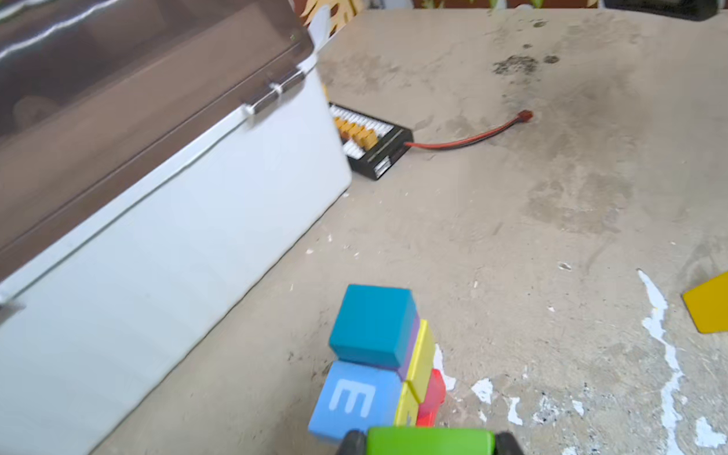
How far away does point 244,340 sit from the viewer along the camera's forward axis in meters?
0.335

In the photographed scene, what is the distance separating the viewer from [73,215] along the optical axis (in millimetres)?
247

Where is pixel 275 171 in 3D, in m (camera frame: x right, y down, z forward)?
(-0.068, -0.042, 0.332)

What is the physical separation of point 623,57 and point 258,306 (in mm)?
480

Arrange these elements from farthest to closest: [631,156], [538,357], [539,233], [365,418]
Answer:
1. [631,156]
2. [539,233]
3. [538,357]
4. [365,418]

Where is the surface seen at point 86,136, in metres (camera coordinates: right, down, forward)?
(-0.150, -0.047, 0.246)

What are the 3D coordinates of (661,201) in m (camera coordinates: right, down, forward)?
(0.250, -0.021, 0.291)

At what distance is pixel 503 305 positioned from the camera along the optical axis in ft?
0.919

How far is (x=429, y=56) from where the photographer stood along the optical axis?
0.553 meters

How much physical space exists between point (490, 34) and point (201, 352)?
51.8 cm

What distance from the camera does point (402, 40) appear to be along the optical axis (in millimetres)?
608

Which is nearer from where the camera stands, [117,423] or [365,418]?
[365,418]

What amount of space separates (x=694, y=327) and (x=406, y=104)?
37.2cm

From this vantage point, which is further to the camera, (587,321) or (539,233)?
(539,233)

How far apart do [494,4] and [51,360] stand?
2.385ft

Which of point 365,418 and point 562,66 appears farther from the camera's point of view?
point 562,66

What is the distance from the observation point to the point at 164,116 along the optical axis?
269 mm

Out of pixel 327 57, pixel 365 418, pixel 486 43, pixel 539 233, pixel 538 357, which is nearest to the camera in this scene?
pixel 365 418

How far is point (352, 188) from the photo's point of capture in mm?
417

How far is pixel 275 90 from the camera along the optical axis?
294 mm

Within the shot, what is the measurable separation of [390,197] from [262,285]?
0.462 ft

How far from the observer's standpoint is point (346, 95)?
545 millimetres

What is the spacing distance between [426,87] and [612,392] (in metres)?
0.396
